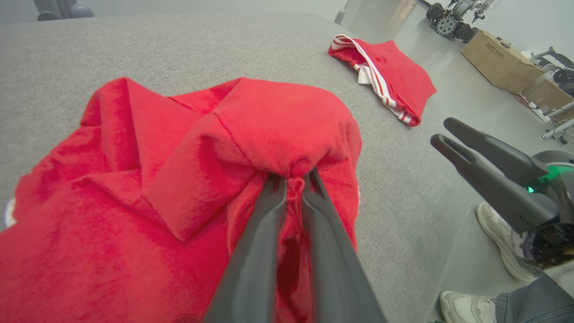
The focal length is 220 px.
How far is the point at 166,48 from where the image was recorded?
223mm

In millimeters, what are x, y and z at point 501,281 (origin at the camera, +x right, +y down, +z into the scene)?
(667, 392, 642)

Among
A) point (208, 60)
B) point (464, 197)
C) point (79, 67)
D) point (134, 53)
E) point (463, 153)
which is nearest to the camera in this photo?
point (463, 153)

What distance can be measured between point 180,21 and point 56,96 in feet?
0.555

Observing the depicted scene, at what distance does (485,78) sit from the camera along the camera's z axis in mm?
1908

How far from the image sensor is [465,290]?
1.902 feet

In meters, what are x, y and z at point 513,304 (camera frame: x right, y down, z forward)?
(0.510, 0.337, 0.456)

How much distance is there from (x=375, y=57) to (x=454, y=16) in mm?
2732

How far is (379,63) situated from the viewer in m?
0.331

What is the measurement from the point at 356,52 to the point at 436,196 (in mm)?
229

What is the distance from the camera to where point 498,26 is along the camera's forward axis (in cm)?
220.1

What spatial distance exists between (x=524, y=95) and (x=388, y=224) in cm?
280.2

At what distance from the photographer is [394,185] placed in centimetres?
23.2

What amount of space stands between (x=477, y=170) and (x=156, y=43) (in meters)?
0.293

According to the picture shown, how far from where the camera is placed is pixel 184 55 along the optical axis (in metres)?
0.228

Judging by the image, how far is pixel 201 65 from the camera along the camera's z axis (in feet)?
0.745

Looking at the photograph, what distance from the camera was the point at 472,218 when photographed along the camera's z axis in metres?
0.772

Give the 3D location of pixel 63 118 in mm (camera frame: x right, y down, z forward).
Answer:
(-153, -26, 142)

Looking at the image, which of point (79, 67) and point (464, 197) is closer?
point (79, 67)

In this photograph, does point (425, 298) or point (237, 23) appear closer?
point (425, 298)

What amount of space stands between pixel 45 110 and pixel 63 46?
0.069 metres

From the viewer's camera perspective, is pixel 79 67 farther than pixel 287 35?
No

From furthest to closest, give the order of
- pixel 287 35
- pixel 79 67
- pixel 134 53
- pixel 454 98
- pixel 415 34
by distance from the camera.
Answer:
pixel 415 34
pixel 454 98
pixel 287 35
pixel 134 53
pixel 79 67
